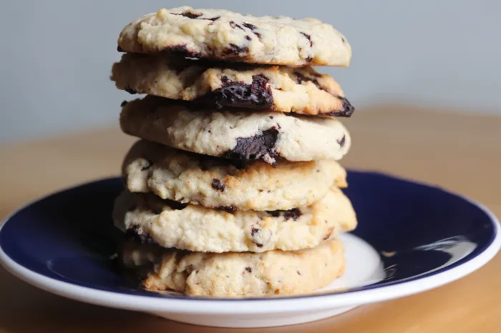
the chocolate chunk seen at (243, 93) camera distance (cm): 29.2
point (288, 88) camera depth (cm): 30.3
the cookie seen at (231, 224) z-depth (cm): 30.6
